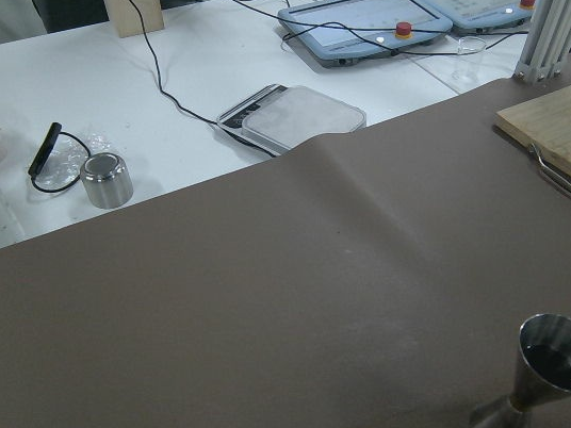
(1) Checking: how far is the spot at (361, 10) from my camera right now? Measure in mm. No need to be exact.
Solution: 1011 millimeters
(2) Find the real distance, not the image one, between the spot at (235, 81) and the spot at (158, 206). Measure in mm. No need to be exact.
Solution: 434 millimeters
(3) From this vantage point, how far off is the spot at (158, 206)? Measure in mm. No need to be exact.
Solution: 514 millimeters
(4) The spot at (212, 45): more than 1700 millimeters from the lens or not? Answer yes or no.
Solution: no
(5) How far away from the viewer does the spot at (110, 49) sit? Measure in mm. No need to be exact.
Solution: 973 millimeters
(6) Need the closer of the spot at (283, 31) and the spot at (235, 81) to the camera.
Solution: the spot at (235, 81)
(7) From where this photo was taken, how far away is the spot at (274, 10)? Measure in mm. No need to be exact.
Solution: 1088 millimeters
